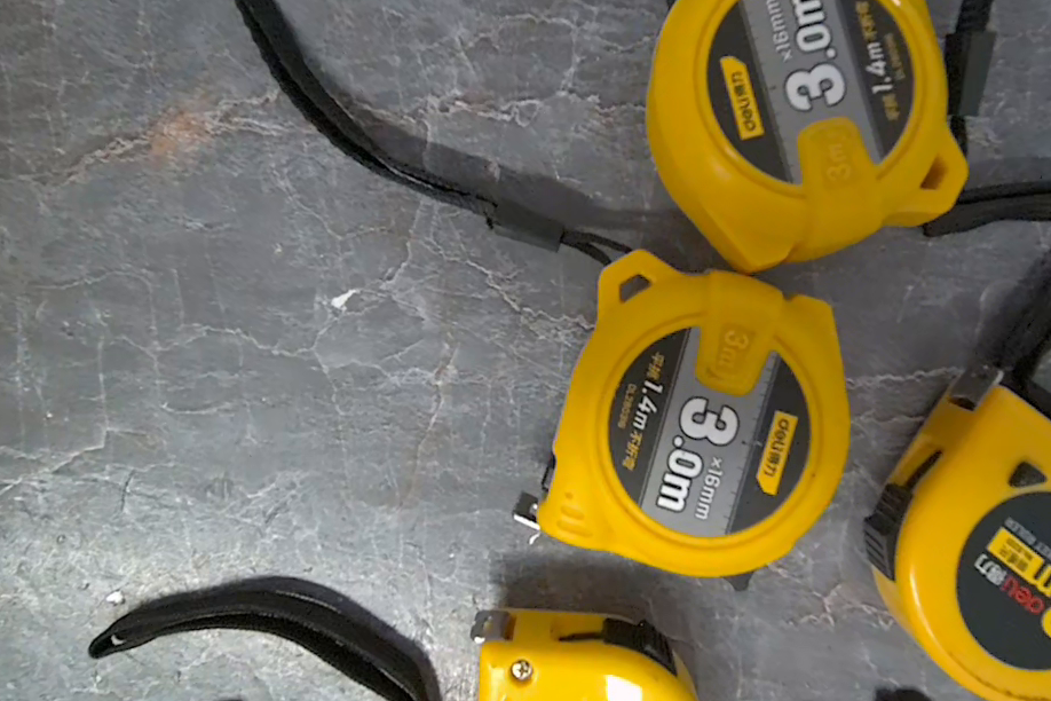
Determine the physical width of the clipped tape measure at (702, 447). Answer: 0.058 meters
